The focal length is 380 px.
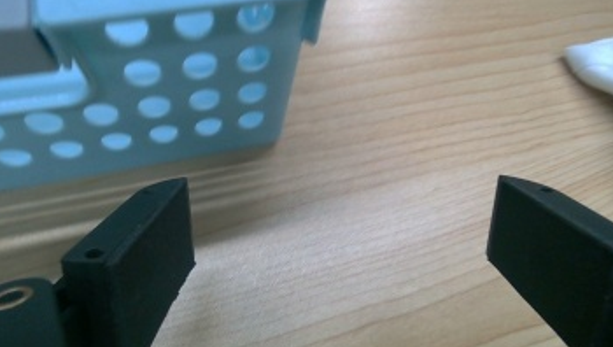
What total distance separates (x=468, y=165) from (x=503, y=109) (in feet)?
0.14

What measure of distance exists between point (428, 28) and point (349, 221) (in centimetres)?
12.6

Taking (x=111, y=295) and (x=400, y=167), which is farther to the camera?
(x=400, y=167)

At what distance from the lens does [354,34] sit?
0.20m

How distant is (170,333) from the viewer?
0.12 m

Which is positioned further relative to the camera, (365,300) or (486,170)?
(486,170)

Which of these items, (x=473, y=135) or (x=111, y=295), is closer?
(x=111, y=295)

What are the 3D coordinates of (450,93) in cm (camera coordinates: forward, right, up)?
(18.9, 7.2, 4.0)

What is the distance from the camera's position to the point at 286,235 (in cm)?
14.3

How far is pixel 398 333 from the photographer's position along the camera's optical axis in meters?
0.13

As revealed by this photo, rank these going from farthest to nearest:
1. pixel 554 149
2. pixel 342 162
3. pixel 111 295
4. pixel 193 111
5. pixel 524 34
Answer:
1. pixel 524 34
2. pixel 554 149
3. pixel 342 162
4. pixel 193 111
5. pixel 111 295

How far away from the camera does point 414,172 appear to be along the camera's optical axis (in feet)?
0.54

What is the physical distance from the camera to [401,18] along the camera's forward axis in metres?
0.21

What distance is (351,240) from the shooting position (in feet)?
0.48

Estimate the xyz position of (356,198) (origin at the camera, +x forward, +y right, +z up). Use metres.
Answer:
(0.155, 0.020, -0.010)

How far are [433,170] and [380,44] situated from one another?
75mm

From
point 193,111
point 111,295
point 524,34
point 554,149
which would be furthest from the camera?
point 524,34

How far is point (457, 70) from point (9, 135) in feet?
0.63

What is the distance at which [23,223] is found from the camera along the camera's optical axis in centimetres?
13.2

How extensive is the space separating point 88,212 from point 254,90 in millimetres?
77

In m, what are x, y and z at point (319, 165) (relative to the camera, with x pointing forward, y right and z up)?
(0.159, 0.005, 0.003)

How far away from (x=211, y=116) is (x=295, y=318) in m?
0.07

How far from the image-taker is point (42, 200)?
0.449 ft
